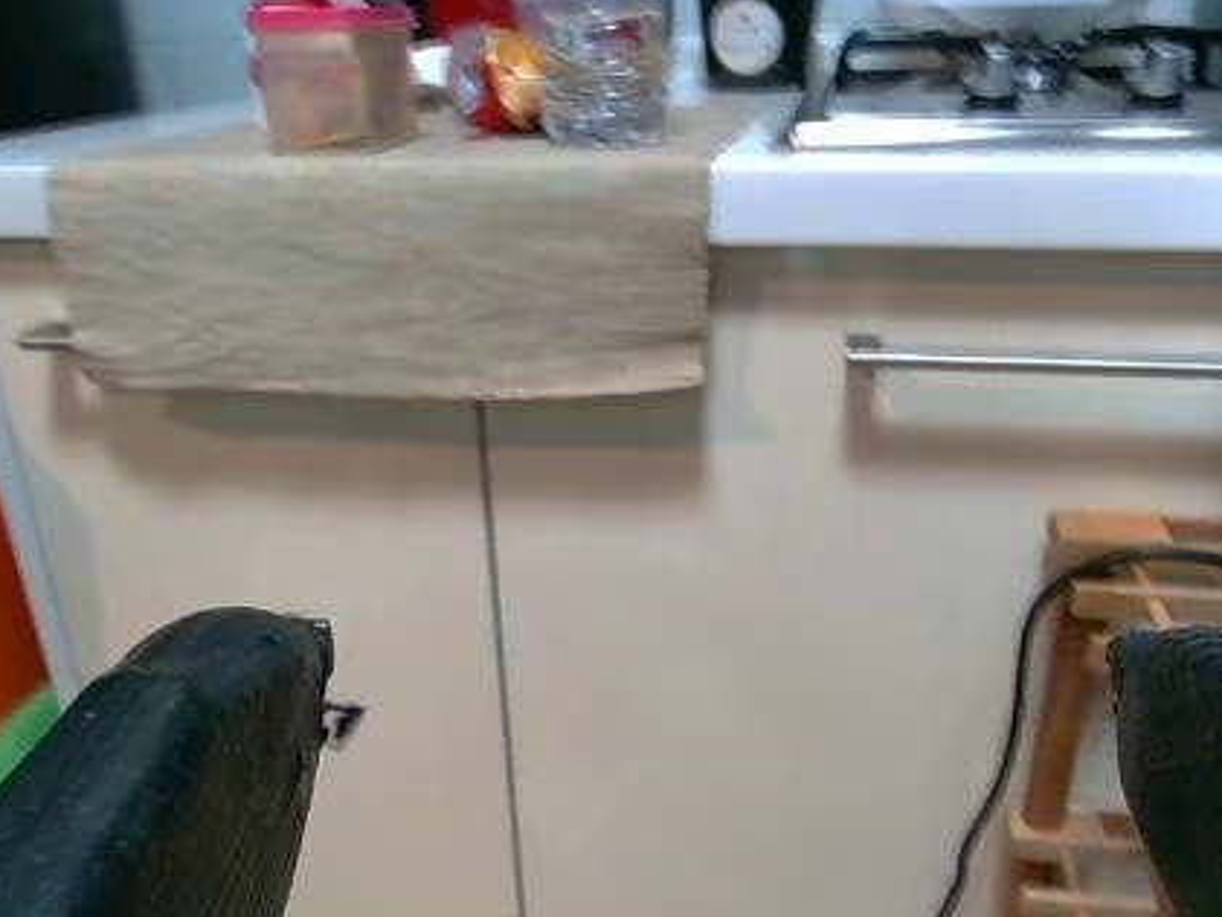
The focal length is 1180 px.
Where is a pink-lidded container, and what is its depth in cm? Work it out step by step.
Pixel: (326, 76)
Edge pixels: (255, 78), (408, 67)
Span in the image = sqrt((408 - 255)**2 + (78 - 67)**2) = 153 px
Actual span ~ 7.6 cm
Depth = focal length * actual span / span in the image = 1180 * 7.6 / 153 = 58.6 cm
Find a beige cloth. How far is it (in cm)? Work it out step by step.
Pixel: (396, 277)
Edge pixels: (53, 255), (709, 276)
Span in the image = sqrt((709 - 53)**2 + (276 - 255)**2) = 656 px
Actual span ~ 33.0 cm
Depth = focal length * actual span / span in the image = 1180 * 33.0 / 656 = 59.4 cm
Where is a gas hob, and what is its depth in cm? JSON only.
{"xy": [1046, 88], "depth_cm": 58.8}
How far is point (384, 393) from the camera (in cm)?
57.4
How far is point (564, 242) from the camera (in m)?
0.538
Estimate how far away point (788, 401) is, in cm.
56.8
